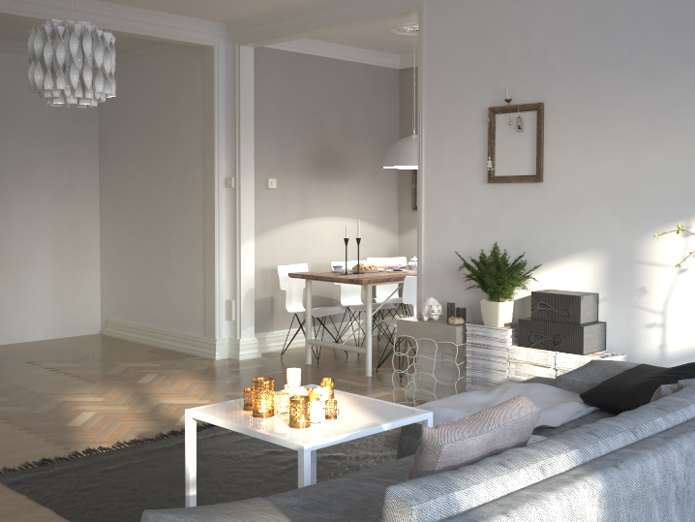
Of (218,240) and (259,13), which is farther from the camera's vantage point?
(218,240)

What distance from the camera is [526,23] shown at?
16.6ft

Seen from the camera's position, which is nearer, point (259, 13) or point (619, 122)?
point (619, 122)

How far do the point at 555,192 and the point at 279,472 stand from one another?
2243 millimetres

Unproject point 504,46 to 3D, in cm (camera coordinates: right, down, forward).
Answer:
(96, -131, 519)

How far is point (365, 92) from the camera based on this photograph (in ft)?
27.4

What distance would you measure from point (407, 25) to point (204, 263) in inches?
103

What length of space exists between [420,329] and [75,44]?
2.80m

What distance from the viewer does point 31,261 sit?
8152 mm

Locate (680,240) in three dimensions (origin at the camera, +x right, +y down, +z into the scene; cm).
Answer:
(175, -11, 446)

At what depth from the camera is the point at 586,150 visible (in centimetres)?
483

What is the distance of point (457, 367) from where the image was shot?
5.53m

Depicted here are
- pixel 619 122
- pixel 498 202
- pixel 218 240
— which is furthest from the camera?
pixel 218 240

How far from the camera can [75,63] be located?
3.43m

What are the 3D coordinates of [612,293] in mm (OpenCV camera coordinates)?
(1475, 183, 4762)

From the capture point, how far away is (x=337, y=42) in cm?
782

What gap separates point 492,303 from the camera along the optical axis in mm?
5039

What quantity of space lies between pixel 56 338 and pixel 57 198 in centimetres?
136

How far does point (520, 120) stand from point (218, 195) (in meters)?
2.96

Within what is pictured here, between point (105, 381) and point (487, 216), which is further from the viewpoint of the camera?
point (105, 381)

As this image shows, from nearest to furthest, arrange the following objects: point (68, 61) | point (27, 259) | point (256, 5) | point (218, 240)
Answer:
point (68, 61) → point (256, 5) → point (218, 240) → point (27, 259)

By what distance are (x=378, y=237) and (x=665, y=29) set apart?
444cm

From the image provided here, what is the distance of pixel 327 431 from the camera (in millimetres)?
3099
